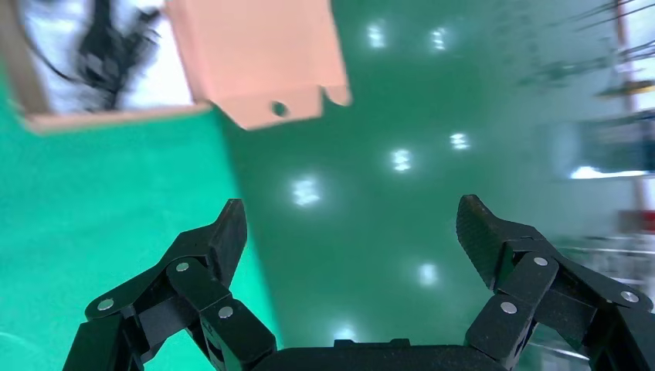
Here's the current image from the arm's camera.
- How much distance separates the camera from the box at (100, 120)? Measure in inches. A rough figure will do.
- 15 in.
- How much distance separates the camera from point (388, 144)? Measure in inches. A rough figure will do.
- 29 in.
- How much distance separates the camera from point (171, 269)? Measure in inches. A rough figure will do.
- 4 in.
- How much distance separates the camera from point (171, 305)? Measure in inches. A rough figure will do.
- 4 in.
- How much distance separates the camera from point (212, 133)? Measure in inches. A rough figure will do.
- 19 in.
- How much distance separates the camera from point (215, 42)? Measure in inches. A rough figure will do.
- 17 in.
